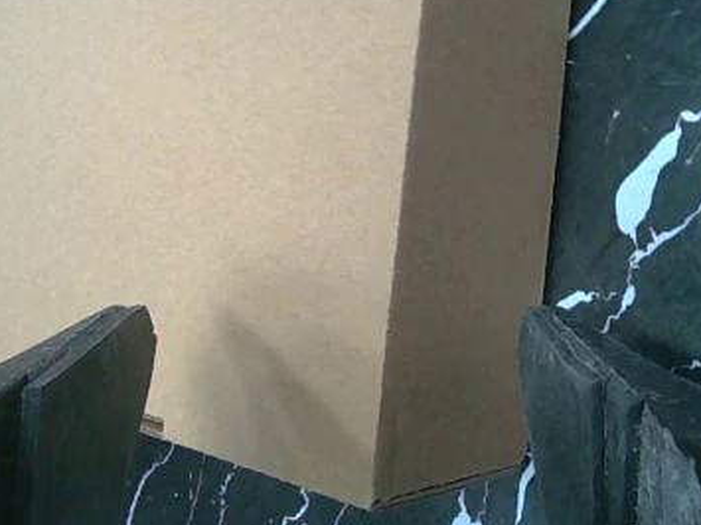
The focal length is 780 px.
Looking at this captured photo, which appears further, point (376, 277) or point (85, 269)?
point (85, 269)

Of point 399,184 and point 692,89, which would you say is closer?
point 399,184

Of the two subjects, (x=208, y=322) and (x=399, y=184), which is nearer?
(x=399, y=184)

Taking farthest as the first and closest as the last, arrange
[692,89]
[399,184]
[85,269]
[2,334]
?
[2,334] → [85,269] → [692,89] → [399,184]

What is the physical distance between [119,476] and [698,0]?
15.6cm

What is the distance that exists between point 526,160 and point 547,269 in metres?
0.03

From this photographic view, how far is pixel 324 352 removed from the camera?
0.15 metres

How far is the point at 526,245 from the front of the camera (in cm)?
18.1

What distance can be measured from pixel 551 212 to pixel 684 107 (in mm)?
39

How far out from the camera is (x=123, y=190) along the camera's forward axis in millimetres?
198

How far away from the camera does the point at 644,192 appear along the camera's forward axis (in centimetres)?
17.7

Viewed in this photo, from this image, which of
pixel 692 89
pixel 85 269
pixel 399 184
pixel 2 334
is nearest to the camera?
pixel 399 184

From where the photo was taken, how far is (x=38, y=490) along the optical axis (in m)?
0.10

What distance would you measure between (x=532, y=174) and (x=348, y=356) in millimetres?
66

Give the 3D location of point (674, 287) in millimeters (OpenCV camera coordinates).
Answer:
(72, 5, 172)

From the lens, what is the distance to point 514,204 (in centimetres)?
17.6

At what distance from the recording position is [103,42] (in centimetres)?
20.8

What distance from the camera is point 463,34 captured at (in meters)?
0.16

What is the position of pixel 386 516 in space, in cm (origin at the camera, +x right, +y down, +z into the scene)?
(1.0, 7.0, 21.7)

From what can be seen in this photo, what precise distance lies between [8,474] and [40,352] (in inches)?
1.07

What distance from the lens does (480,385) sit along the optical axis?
6.76 inches

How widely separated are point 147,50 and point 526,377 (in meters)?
0.12

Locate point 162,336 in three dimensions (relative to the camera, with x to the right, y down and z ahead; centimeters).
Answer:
(-4.4, 1.7, 18.3)
